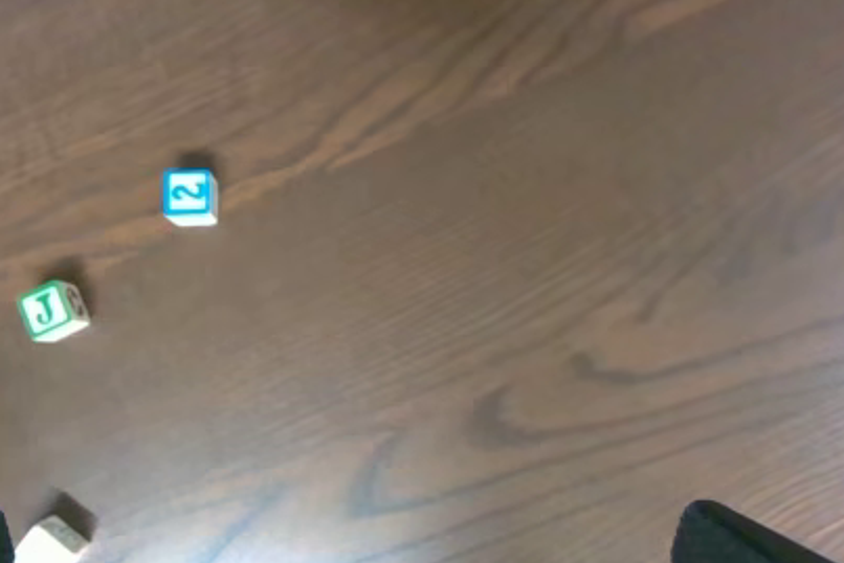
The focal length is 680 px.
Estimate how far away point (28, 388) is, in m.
0.455
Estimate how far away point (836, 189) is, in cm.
45.7
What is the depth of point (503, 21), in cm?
47.0
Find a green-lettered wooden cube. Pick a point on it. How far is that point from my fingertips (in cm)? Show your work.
Where the fingertips would meet: pixel (331, 556), depth ≈ 9.5 cm
Green-lettered wooden cube: pixel (53, 308), depth ≈ 42.8 cm
Forward = object depth − fingertip depth = 42.8 − 9.5 = 33.3 cm
Right of the fingertips ≈ -17.6 cm
Down from the fingertips ≈ -3.4 cm
Straight-line distance = √(forward² + right² + down²) = √(33.3² + (-17.6)² + (-3.4)²) = 37.8 cm
